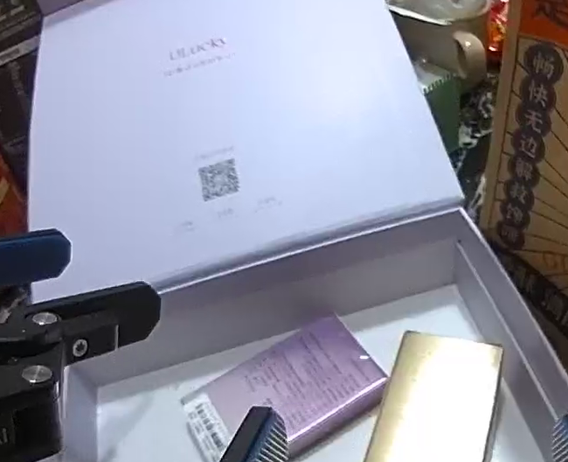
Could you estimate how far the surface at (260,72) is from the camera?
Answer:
Estimated at 284 mm.
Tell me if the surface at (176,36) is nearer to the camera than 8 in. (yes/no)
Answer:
no
